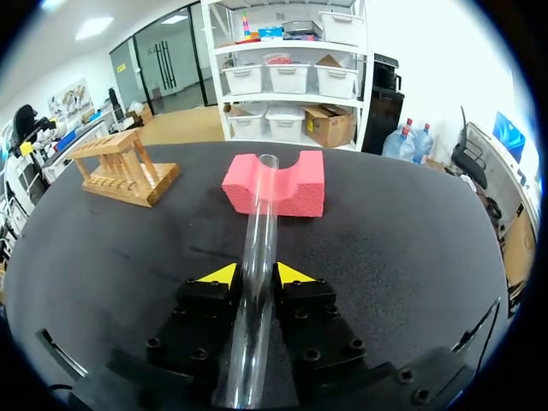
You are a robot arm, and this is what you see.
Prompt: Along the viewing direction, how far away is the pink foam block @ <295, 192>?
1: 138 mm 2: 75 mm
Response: 1

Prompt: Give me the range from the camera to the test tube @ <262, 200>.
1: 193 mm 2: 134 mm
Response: 2

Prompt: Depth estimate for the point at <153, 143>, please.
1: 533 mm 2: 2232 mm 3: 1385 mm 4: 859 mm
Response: 2

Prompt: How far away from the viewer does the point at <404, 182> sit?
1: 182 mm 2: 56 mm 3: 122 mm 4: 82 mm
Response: 1

